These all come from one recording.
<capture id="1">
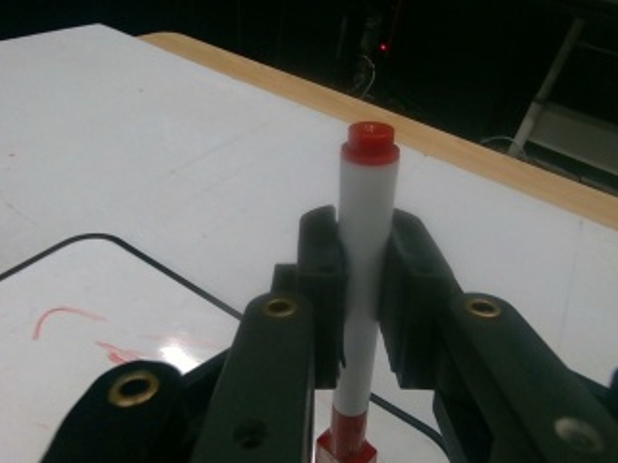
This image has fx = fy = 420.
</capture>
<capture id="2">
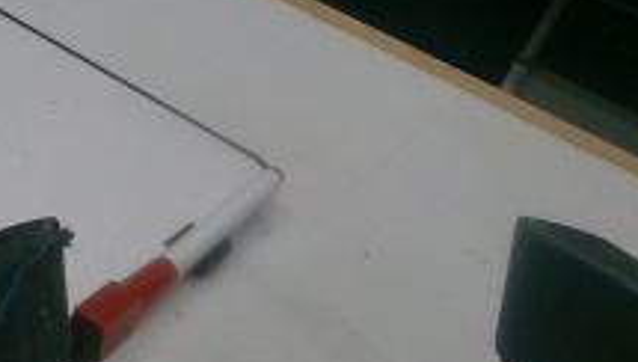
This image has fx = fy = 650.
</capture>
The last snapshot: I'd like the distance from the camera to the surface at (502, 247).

approx. 30.9 cm

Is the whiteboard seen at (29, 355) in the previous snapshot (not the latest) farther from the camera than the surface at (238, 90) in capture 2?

no

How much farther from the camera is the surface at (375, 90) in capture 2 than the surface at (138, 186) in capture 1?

15.8 cm

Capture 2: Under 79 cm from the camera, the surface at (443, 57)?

no

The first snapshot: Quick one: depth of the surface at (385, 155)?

approx. 8.0 cm

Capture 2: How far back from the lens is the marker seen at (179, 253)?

approx. 21.2 cm

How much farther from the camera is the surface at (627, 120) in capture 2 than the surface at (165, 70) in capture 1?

122.4 cm

